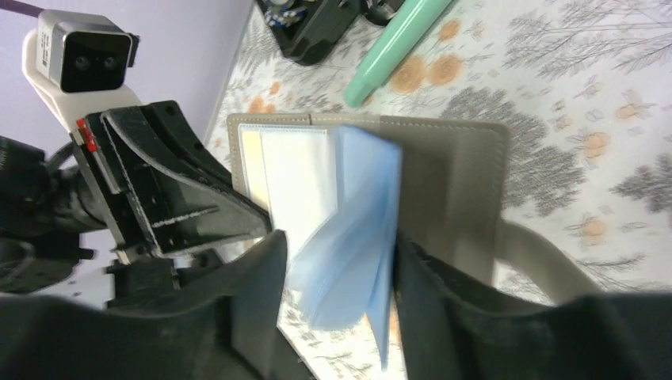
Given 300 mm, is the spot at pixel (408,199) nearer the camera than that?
yes

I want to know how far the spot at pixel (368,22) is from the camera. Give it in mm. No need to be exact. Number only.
393

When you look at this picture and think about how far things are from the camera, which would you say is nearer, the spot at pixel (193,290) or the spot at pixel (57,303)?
spot at pixel (57,303)

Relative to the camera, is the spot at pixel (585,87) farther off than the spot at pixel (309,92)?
no

